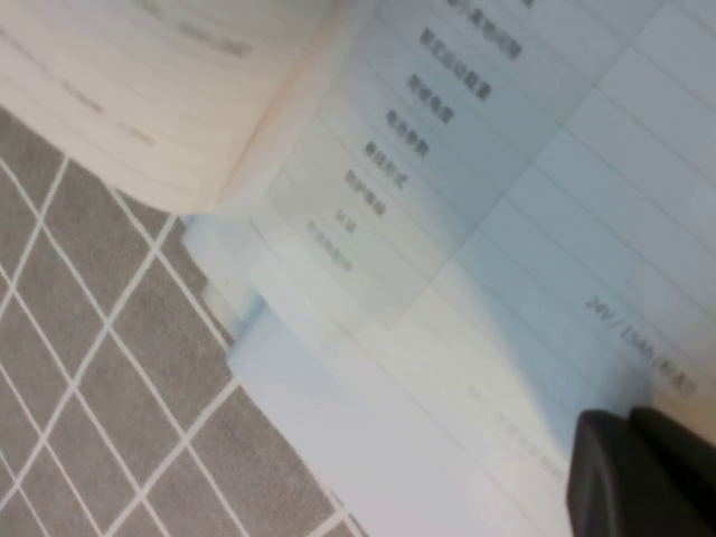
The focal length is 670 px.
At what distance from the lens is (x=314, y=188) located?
14.0 centimetres

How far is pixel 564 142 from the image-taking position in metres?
0.110

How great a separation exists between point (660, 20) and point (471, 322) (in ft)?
0.190

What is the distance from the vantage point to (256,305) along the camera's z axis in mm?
169

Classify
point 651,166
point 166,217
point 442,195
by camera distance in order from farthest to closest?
point 166,217, point 442,195, point 651,166

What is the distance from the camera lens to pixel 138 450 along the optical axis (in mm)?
231

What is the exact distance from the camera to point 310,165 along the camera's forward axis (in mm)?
139

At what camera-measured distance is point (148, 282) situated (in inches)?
8.26

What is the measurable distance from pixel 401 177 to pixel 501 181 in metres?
0.020

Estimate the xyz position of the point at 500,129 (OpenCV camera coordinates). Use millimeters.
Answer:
(25, -27, 116)

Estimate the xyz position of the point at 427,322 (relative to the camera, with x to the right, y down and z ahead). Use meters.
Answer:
(0.015, 0.007, 0.132)

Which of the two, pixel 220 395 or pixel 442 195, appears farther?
pixel 220 395

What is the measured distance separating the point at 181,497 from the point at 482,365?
0.448 feet

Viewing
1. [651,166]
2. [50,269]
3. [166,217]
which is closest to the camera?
[651,166]

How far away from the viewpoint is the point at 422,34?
0.120m

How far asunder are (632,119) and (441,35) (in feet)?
0.117

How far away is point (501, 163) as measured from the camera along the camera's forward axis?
4.60 inches

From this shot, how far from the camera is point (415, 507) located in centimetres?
15.1

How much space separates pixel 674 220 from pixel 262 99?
0.282 ft

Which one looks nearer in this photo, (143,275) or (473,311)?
(473,311)

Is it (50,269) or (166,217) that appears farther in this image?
(50,269)

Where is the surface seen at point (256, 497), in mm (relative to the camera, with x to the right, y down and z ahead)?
(-29, 63, 202)

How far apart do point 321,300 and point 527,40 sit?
65 mm
